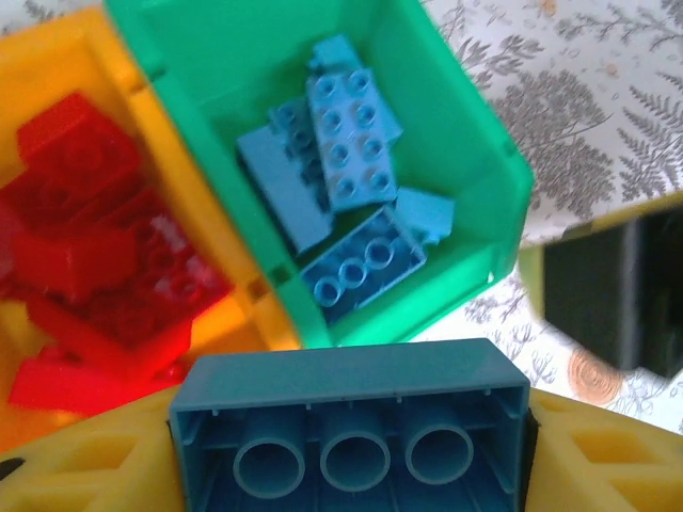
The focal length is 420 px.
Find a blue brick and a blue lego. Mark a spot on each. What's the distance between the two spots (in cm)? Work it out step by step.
Blue brick: at (411, 427), depth ≈ 7.8 cm
Blue lego: at (343, 100), depth ≈ 19.3 cm
Offset in the image plane ≈ 10.5 cm
Depth offset = 19.3 − 7.8 = 11.5 cm
Distance = √(offset in the image plane² + depth offset²) = √(10.5² + 11.5²) = 15.6 cm
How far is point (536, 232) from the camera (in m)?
0.27
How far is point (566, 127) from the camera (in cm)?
28.4
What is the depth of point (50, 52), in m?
0.15
